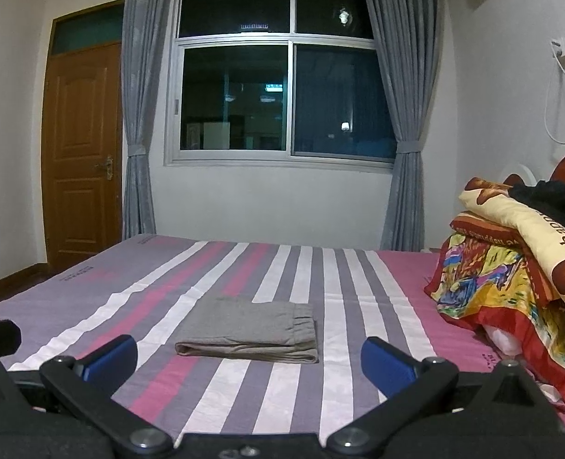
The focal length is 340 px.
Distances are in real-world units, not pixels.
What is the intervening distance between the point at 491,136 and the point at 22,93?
3.581m

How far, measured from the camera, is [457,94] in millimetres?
2256

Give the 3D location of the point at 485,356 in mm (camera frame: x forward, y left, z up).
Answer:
(704, -508, -298)

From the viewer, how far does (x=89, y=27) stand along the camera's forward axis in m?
2.292

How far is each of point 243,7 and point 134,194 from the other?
1.710 m

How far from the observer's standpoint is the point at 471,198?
1.018 metres

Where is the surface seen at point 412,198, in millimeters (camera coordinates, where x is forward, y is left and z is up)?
(2295, -907, 226)

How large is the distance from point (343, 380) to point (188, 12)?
111.10 inches

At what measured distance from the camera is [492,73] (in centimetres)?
169.9

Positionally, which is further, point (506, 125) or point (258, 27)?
point (258, 27)

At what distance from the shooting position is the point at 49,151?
8.040 ft

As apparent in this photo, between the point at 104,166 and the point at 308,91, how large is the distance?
1.678 meters

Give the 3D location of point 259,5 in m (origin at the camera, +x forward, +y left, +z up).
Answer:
(2.317, 0.141, 1.784)

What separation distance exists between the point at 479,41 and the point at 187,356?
244.8 centimetres

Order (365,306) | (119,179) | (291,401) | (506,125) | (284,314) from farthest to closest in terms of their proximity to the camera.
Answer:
(119,179) → (506,125) → (365,306) → (284,314) → (291,401)

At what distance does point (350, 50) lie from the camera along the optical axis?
233.8cm

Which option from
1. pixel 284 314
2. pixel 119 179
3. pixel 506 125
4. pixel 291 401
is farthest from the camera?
pixel 119 179

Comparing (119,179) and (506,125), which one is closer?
(506,125)

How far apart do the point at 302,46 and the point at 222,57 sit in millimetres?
607

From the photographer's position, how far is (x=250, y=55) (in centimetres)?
239.2

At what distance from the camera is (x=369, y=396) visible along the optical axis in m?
0.566

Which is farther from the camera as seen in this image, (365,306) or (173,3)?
(173,3)

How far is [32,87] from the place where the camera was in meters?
2.304
